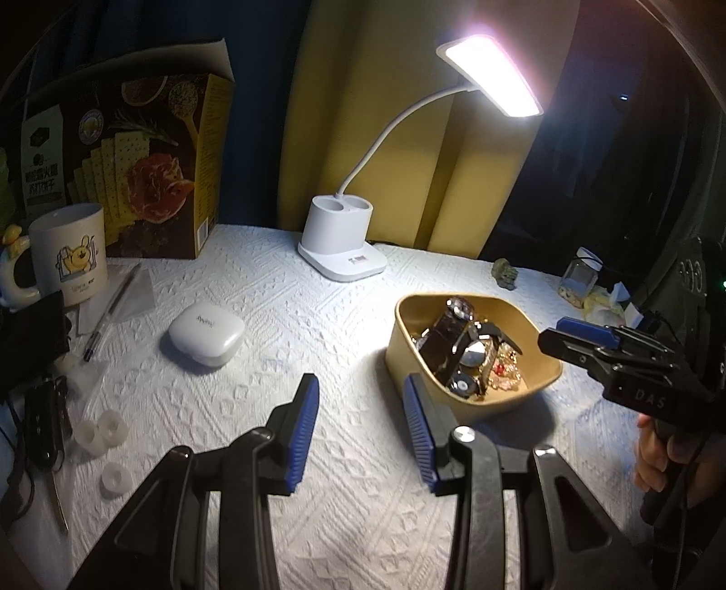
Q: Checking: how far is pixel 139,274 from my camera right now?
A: approximately 0.237 metres
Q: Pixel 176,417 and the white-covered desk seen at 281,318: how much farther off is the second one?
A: approximately 0.102 metres
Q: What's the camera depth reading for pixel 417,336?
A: approximately 0.265 metres
